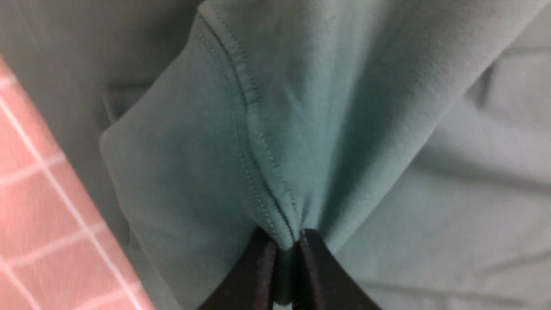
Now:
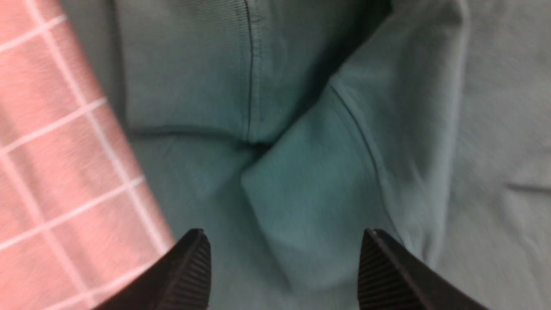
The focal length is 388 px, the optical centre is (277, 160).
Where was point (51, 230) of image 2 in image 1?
out of view
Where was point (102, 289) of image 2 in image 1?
out of view
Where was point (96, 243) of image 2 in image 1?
out of view
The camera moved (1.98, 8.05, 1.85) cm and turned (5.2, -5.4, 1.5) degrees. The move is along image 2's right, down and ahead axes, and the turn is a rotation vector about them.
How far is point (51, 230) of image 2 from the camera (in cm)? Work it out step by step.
Match in image 1: out of view, so can't triangulate
Depth ≈ 18.2 cm
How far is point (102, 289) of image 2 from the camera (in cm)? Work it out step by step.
Match in image 1: out of view, so can't triangulate
Depth ≈ 18.7 cm
